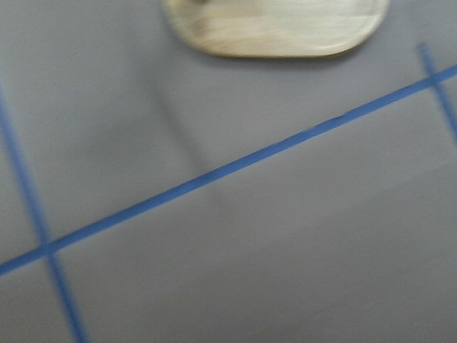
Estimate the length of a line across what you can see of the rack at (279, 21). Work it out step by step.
Actual size ≈ 21.0 cm
Opposite edges: (169, 22), (380, 22)
Size in pixels = 380 − 169 = 211 px
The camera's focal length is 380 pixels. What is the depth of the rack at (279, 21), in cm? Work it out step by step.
Distance = focal length × actual size ÷ size in pixels = 380 × 21.0 ÷ 211 = 37.8 cm
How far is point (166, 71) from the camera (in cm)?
37.3
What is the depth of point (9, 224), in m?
0.35
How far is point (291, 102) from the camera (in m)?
0.38
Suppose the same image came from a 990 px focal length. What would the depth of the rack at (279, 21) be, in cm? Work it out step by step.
Distance = focal length × actual size ÷ size in pixels = 990 × 21.0 ÷ 211 = 98.5 cm
